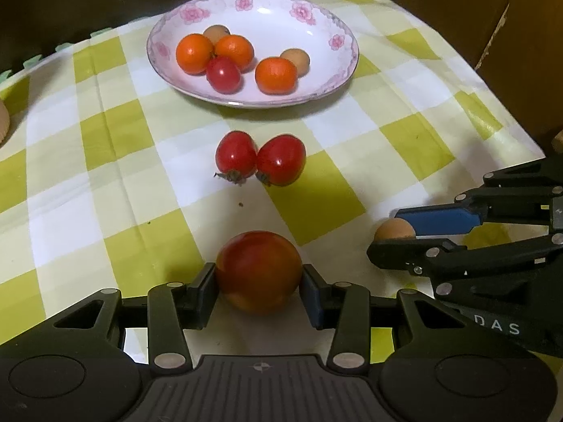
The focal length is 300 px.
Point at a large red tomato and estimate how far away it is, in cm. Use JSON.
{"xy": [257, 272], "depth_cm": 12.8}
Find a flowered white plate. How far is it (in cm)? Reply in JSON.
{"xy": [282, 21], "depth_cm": 27.6}
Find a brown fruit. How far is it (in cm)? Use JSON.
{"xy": [393, 229], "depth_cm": 16.7}
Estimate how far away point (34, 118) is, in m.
0.216
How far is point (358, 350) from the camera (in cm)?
6.3
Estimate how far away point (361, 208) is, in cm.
20.0
